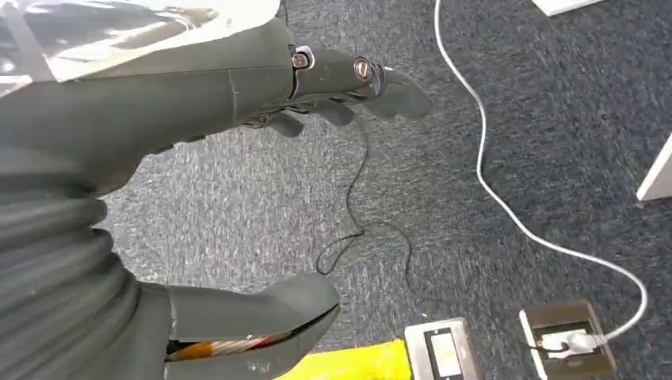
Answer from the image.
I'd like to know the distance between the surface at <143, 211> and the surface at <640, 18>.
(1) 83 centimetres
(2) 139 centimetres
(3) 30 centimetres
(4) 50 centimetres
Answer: 2
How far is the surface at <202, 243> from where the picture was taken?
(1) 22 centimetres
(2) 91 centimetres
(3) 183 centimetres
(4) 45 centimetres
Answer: 2
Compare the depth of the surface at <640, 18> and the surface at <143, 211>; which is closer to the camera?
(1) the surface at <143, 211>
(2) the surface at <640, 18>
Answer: 2
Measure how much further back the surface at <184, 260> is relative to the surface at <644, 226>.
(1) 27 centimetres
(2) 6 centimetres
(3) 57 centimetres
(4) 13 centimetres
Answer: 1
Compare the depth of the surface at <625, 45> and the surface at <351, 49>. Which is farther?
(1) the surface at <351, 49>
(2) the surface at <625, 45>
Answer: 1
